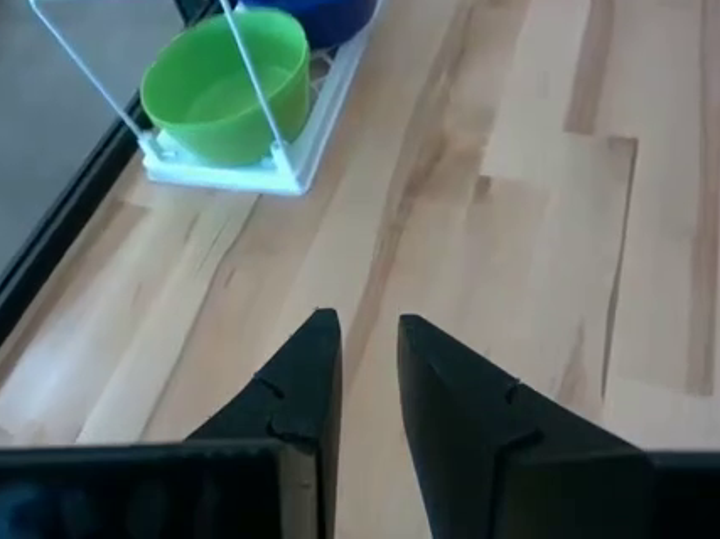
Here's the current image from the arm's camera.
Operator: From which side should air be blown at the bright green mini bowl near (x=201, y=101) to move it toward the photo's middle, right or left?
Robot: Left.
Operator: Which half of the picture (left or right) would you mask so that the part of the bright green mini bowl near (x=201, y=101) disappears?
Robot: Left.
